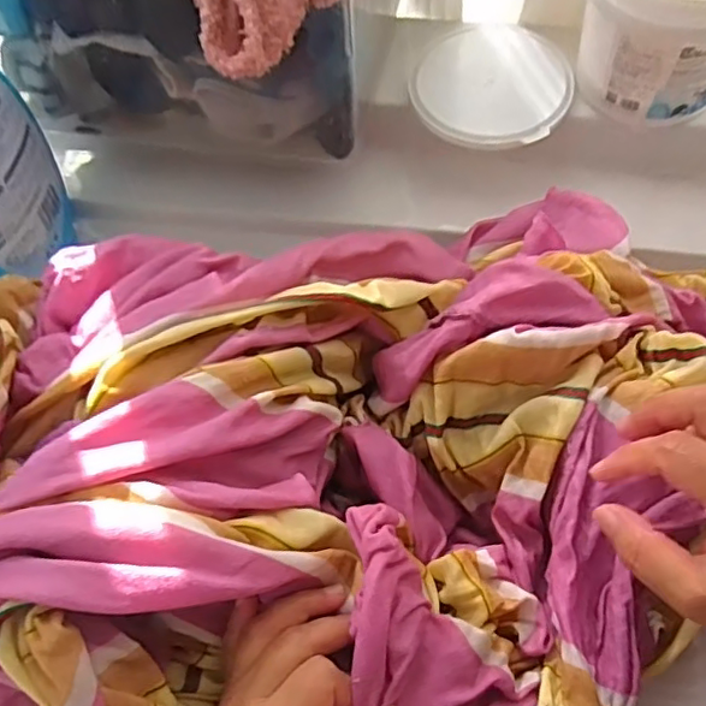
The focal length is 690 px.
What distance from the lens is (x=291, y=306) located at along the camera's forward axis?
1.321 feet

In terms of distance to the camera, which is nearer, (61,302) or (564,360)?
(564,360)

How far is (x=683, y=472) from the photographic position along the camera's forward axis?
0.276 m

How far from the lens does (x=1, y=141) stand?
52.1 cm

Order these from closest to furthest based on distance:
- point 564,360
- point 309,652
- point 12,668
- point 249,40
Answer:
1. point 12,668
2. point 309,652
3. point 564,360
4. point 249,40

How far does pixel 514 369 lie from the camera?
387mm

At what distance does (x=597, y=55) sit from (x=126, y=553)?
0.497 meters

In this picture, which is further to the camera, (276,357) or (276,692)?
(276,357)

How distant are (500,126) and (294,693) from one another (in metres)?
0.455

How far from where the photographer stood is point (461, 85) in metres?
0.609

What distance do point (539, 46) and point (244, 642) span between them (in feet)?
1.722

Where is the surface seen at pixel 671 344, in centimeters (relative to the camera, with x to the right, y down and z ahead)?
(17.8, -0.1, 38.7)

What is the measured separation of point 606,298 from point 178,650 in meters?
0.310

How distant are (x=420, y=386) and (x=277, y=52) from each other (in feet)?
0.670

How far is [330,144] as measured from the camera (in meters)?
0.562

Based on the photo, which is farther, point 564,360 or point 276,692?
point 564,360

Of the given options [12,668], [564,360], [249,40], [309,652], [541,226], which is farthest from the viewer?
[541,226]

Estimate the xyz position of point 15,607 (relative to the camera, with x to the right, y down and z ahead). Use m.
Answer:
(-0.133, 0.101, 0.262)

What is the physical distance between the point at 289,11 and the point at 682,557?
0.358 meters

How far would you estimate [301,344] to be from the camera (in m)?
0.396

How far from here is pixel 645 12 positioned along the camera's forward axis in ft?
1.678

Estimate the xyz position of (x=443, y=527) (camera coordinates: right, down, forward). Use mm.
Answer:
(56, 110, 413)

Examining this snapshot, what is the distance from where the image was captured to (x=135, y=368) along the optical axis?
1.285 feet
